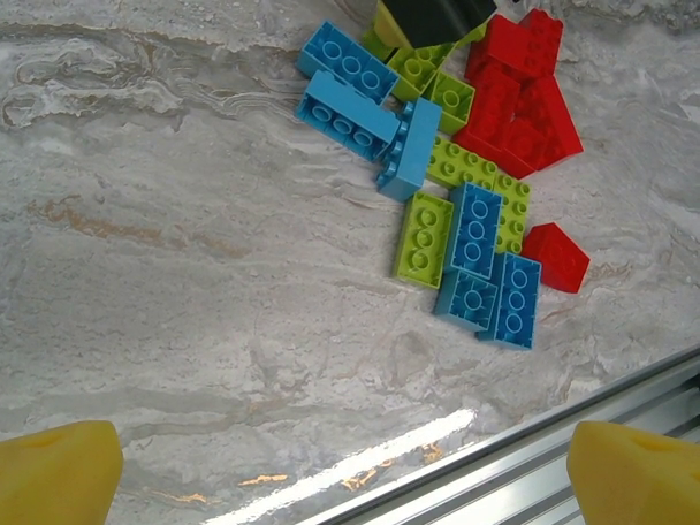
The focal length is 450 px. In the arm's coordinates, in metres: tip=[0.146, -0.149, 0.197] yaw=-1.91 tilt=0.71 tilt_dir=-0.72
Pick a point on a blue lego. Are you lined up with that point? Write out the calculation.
Blue lego: at (402, 177)
Going straight down, the gripper lands at: (246, 396)
Error right in the image ≈ 0.090 m
Error up in the image ≈ 0.138 m
Image right, in the arm's axes = (cos(yaw), sin(yaw)) = (cos(-1.91), sin(-1.91)) = (-0.333, -0.943)
Image up, in the arm's axes = (-sin(yaw), cos(yaw)) = (0.943, -0.333)
Move = error right × image right + error up × image up = 0.090 × (-0.333, -0.943) + 0.138 × (0.943, -0.333) = (0.100, -0.131) m
Target = tip + move = (0.146, -0.149) + (0.100, -0.131) = (0.246, -0.280) m
Distance to move = √(0.100² + (-0.131)²) = 0.165 m
Lined up (within 0.02 m)? 0.165 ≥ 0.02, so no
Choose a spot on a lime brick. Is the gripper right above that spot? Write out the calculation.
Lime brick: at (427, 221)
Going straight down, the gripper lands at: (246, 396)
Error right in the image ≈ 0.119 m
Error up in the image ≈ 0.118 m
Image right, in the arm's axes = (cos(yaw), sin(yaw)) = (cos(-1.91), sin(-1.91)) = (-0.333, -0.943)
Image up, in the arm's axes = (-sin(yaw), cos(yaw)) = (0.943, -0.333)
Move = error right × image right + error up × image up = 0.119 × (-0.333, -0.943) + 0.118 × (0.943, -0.333) = (0.072, -0.152) m
Target = tip + move = (0.146, -0.149) + (0.072, -0.152) = (0.218, -0.301) m
Distance to move = √(0.072² + (-0.152)²) = 0.168 m
Lined up (within 0.02 m)? 0.168 ≥ 0.02, so no
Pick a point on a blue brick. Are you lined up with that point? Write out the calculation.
Blue brick: at (329, 51)
Going straight down, the gripper lands at: (246, 396)
Error right in the image ≈ 0.044 m
Error up in the image ≈ 0.228 m
Image right, in the arm's axes = (cos(yaw), sin(yaw)) = (cos(-1.91), sin(-1.91)) = (-0.333, -0.943)
Image up, in the arm's axes = (-sin(yaw), cos(yaw)) = (0.943, -0.333)
Move = error right × image right + error up × image up = 0.044 × (-0.333, -0.943) + 0.228 × (0.943, -0.333) = (0.200, -0.117) m
Target = tip + move = (0.146, -0.149) + (0.200, -0.117) = (0.346, -0.266) m
Distance to move = √(0.200² + (-0.117)²) = 0.232 m
Lined up (within 0.02 m)? 0.232 ≥ 0.02, so no
